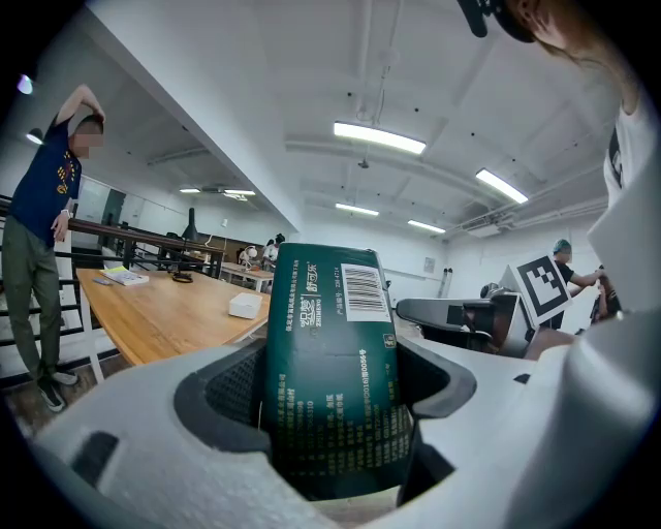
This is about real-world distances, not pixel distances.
the spot at (303, 209)–the spot at (401, 200) distance: 324 centimeters.
the spot at (230, 337)–the spot at (271, 393) distance: 53 centimeters.
the spot at (321, 196)–the spot at (261, 332) distance: 421 centimeters.
the spot at (401, 200) depth (from camera): 426 centimeters.
depth of the spot at (321, 196): 475 centimeters.
depth of the spot at (230, 337): 46 centimeters.
the spot at (303, 209) observed depth: 529 centimeters.
depth to the spot at (271, 237): 562 centimeters.
